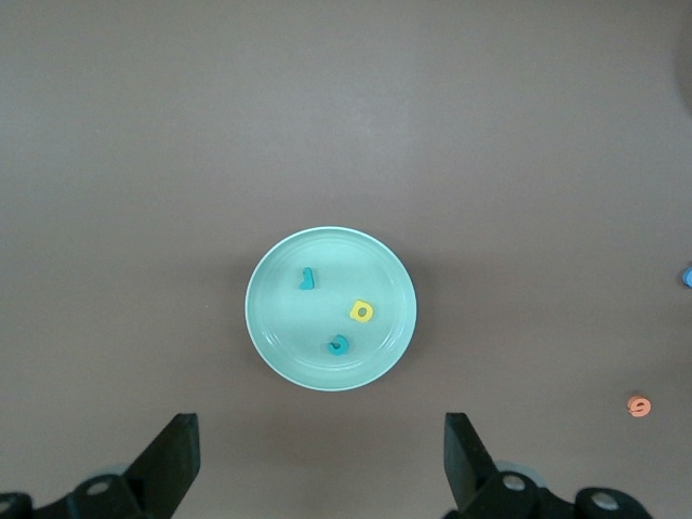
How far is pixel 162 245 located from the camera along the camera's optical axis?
19.45 inches

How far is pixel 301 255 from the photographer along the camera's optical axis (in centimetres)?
49.1

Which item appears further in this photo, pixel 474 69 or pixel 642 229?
pixel 642 229

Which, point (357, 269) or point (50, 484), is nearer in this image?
point (357, 269)

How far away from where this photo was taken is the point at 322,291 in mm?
501

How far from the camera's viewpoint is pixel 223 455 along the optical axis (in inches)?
21.45

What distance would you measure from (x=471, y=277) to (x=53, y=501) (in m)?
0.621

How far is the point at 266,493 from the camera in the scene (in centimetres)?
55.5

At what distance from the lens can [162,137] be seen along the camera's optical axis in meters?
0.472

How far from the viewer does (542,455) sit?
21.57 inches

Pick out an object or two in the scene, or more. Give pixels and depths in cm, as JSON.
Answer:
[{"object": "green plate", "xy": [288, 324], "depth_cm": 50.7}]

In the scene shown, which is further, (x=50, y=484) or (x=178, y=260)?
(x=50, y=484)

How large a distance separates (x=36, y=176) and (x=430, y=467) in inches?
23.65

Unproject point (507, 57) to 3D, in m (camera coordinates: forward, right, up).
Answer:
(0.459, 0.175, 0.228)

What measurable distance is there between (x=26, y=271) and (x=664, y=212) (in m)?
0.763

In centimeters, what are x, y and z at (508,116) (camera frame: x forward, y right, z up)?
(47.0, 18.0, 16.7)

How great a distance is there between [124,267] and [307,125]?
0.274 meters

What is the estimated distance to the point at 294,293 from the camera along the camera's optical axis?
50.1 cm
